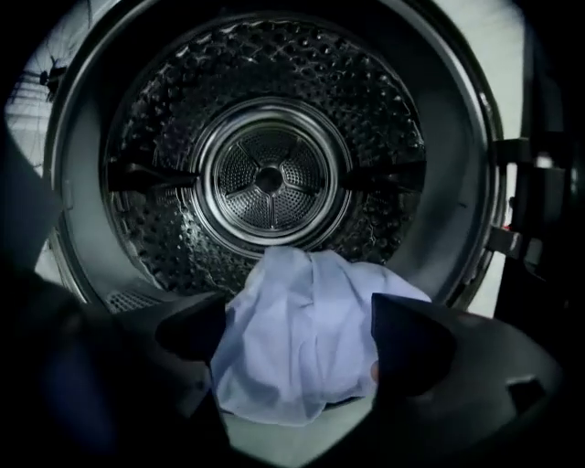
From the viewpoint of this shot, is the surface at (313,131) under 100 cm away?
Yes.

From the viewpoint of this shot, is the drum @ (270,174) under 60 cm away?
Yes.

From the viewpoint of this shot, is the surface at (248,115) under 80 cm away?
Yes.

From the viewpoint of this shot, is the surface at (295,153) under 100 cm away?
Yes.

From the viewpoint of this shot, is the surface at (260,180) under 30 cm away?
No.

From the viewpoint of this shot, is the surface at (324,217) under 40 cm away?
No.

